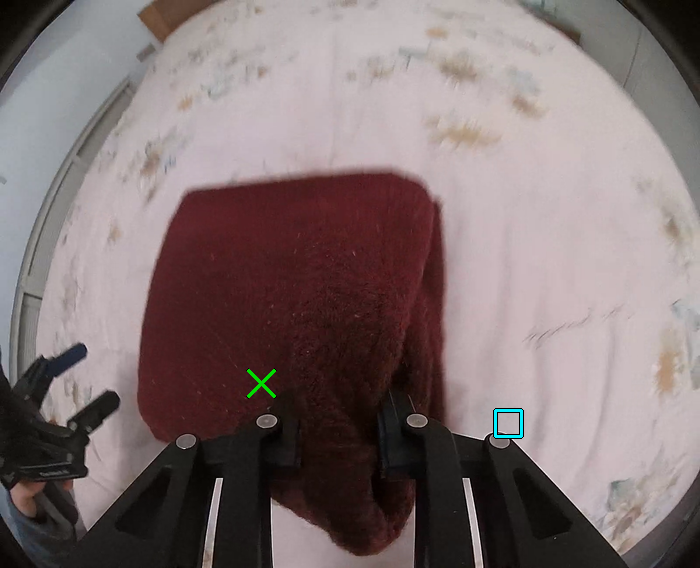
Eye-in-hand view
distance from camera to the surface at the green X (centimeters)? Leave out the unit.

14.6

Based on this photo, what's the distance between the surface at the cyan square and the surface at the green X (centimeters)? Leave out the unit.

17.9

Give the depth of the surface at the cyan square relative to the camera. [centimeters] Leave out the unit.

16.3

